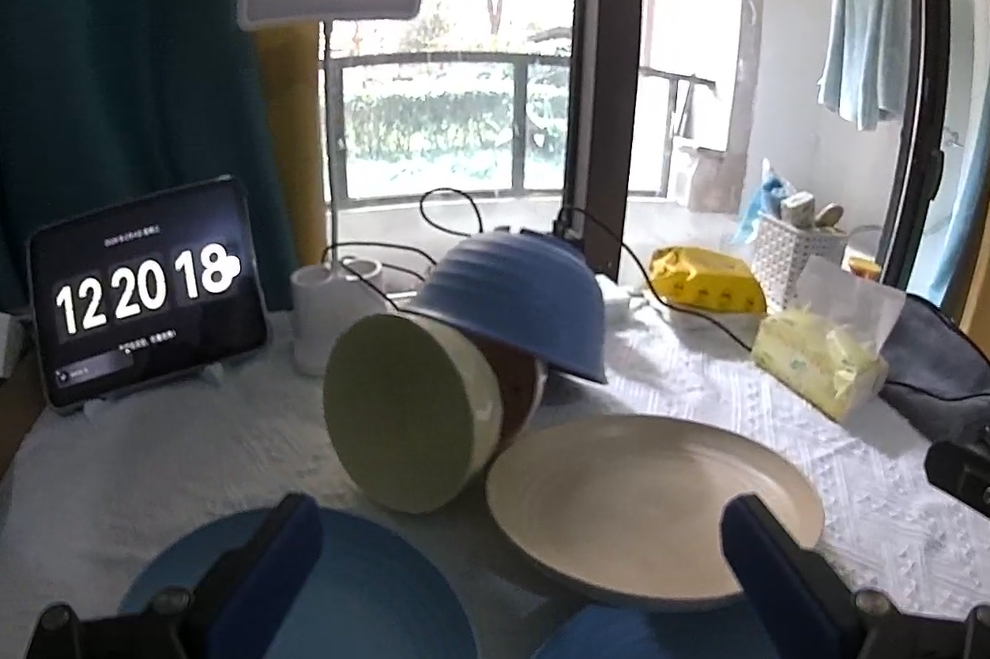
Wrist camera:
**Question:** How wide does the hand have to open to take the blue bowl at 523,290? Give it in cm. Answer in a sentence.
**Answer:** Measured across, the blue bowl at 523,290 comes to 12.0 cm.

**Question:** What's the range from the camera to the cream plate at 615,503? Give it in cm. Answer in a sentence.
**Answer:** In camera coordinates, the cream plate at 615,503 has a depth of 29.6 cm.

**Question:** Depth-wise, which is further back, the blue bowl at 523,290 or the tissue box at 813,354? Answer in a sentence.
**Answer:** Ranking the blue bowl at 523,290 and the tissue box at 813,354 by depth, the farther comes out as the tissue box.

